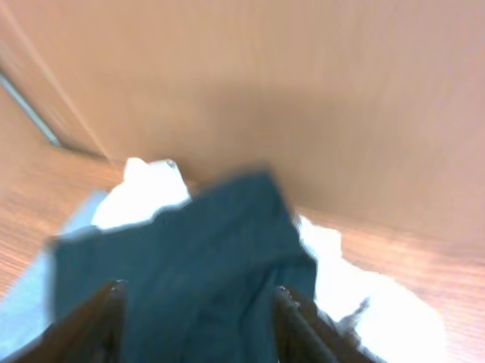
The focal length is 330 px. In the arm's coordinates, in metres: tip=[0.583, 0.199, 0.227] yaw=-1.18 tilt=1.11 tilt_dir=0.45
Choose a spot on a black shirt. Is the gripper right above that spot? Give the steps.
Black shirt: at (192, 272)
Spot straight below the gripper: below the image
Gap right in the image ≈ -0.017 m
Gap up in the image ≈ 0.050 m
Image right, in the arm's axes = (cos(yaw), sin(yaw)) = (cos(-1.18), sin(-1.18)) = (0.381, -0.925)
Image up, in the arm's axes = (-sin(yaw), cos(yaw)) = (0.925, 0.381)
Move = gap right × image right + gap up × image up = -0.017 × (0.381, -0.925) + 0.050 × (0.925, 0.381) = (0.040, 0.035) m
Target = tip + move = (0.583, 0.199) + (0.040, 0.035) = (0.623, 0.234) m
Distance to move = √(0.040² + 0.035²) = 0.053 m
Lined up (within 0.02 m)? 0.053 ≥ 0.02, so no
